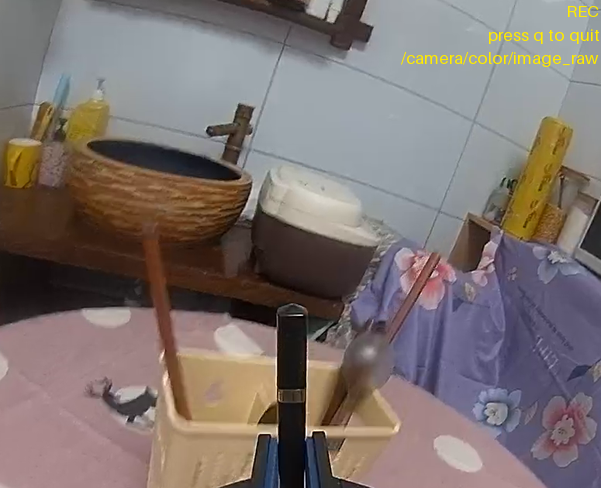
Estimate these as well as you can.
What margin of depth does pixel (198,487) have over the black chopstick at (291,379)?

About 0.132 m.

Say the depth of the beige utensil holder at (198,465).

About 0.229 m.

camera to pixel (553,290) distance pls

About 1.004 m.

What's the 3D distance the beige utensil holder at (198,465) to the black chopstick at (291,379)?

About 0.160 m.

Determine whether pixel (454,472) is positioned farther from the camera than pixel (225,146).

No.

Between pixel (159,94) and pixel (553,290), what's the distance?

About 1.071 m.

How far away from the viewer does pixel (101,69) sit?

About 1.086 m.

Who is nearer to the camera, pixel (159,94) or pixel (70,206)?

Pixel (70,206).

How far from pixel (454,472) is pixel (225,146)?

About 0.979 m.

